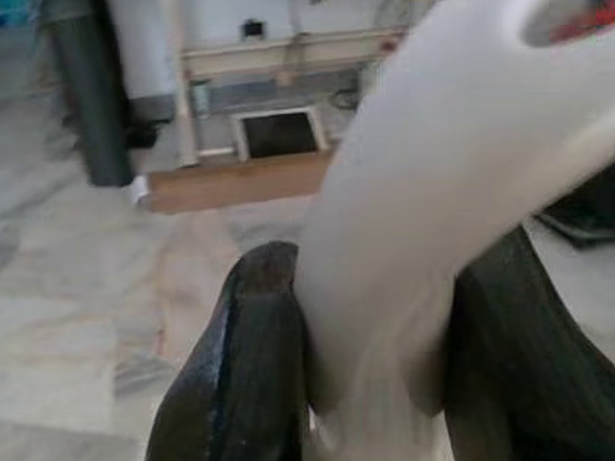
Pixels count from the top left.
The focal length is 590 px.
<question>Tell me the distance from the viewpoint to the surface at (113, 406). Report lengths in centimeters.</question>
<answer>102.7 cm</answer>
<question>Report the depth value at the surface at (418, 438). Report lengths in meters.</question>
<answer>0.092 m</answer>
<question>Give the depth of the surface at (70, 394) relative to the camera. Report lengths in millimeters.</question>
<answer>1047 mm</answer>
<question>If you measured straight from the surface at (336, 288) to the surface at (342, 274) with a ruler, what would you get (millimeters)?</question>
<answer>2 mm</answer>
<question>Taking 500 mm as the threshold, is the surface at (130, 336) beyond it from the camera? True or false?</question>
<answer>true</answer>
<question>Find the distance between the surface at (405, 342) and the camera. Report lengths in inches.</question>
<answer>2.8 in</answer>
